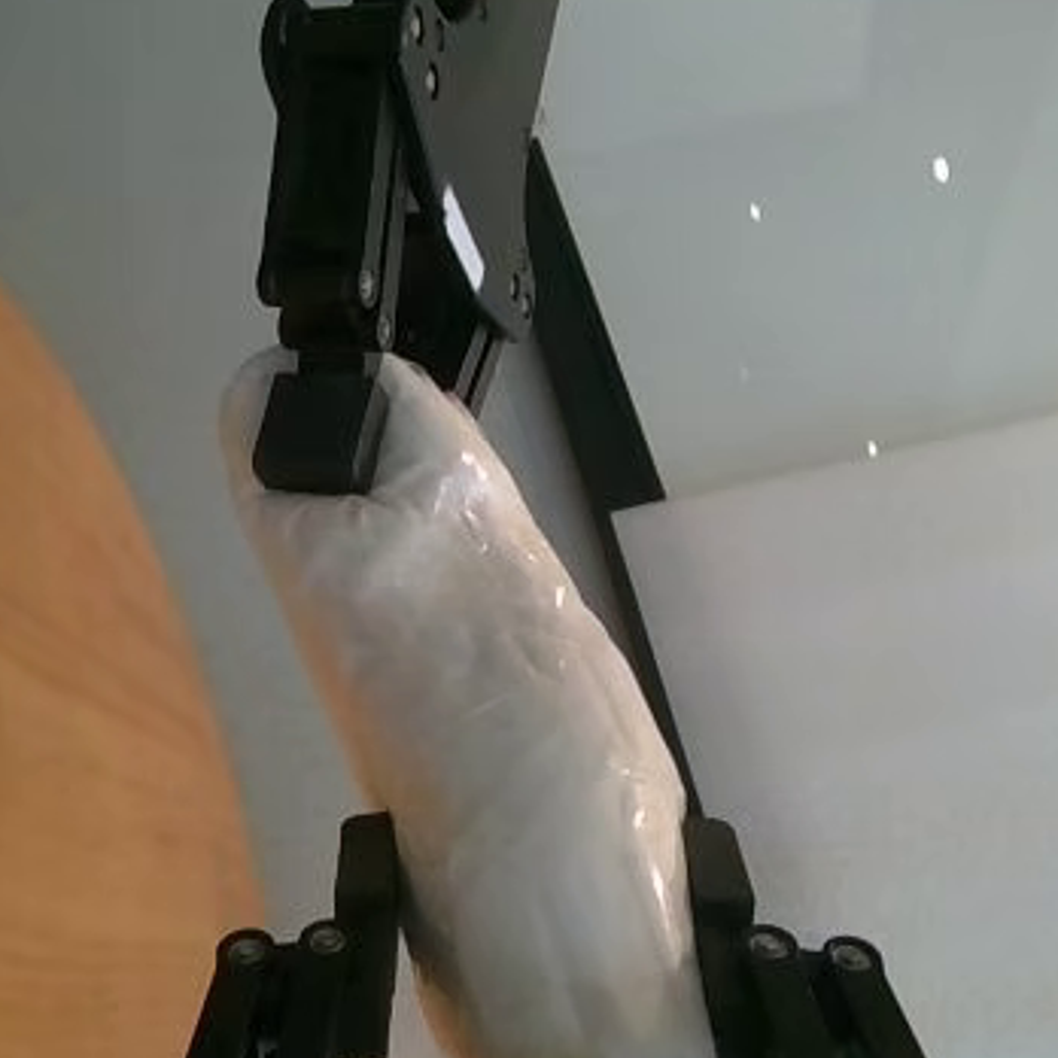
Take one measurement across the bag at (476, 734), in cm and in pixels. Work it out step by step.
Actual size ~ 4.2 cm
Edge pixels: (356, 779), (633, 676)
Apparent size = sqrt((633 - 356)**2 + (779 - 676)**2) = 296 px
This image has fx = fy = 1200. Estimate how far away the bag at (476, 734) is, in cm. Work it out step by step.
Distance from the camera = focal length * actual size / apparent size = 1200 * 4.2 / 296 = 17.0 cm
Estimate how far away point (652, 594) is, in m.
0.764
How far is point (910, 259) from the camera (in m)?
0.936
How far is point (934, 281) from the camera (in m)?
0.920
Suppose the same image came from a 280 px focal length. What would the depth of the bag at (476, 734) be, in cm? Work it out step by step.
Distance from the camera = focal length * actual size / apparent size = 280 * 4.2 / 296 = 4.0 cm
